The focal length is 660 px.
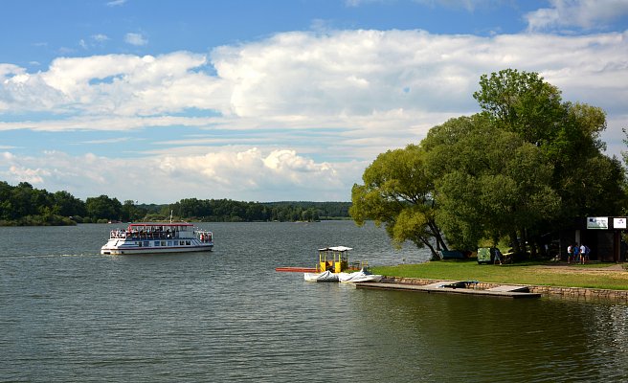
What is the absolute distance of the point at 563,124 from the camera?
224 ft

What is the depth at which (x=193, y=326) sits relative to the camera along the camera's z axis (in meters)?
38.9

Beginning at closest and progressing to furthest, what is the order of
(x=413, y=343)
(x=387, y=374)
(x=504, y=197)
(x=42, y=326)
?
(x=387, y=374) → (x=413, y=343) → (x=42, y=326) → (x=504, y=197)

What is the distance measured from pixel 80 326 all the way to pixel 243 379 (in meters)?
16.4

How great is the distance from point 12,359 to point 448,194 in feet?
133

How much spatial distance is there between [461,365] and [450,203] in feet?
108

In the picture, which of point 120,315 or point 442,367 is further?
point 120,315

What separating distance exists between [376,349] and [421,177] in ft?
133

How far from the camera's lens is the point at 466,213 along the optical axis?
59.7 m

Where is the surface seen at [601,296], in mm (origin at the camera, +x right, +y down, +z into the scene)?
(19751, 7197, 45469)

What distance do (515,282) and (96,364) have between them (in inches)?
1287

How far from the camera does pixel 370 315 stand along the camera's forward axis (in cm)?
4162

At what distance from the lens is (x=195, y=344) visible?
3403 cm

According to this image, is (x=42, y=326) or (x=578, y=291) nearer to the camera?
(x=42, y=326)

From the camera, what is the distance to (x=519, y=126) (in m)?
69.1

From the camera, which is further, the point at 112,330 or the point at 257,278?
the point at 257,278

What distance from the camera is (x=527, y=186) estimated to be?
2381 inches

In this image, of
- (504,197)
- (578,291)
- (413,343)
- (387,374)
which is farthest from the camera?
(504,197)

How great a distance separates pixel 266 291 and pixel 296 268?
1734cm

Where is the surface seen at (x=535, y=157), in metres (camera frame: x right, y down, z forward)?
(20.45, -3.14, 61.12)

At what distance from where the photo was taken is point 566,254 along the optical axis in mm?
63469

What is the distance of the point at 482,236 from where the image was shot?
6209cm

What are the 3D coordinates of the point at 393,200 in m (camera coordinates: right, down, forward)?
(8.74, 0.99, 72.44)
